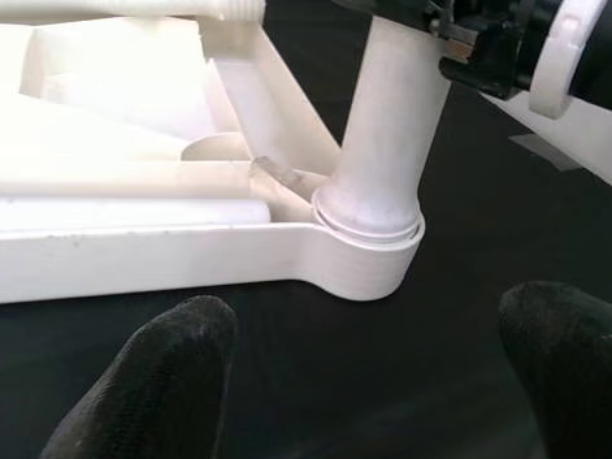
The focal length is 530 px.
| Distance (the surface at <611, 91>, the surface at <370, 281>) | 15.1 cm |
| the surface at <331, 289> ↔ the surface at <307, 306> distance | 1.7 cm |
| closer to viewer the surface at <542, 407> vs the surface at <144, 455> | the surface at <144, 455> |
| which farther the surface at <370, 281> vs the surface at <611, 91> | the surface at <370, 281> |
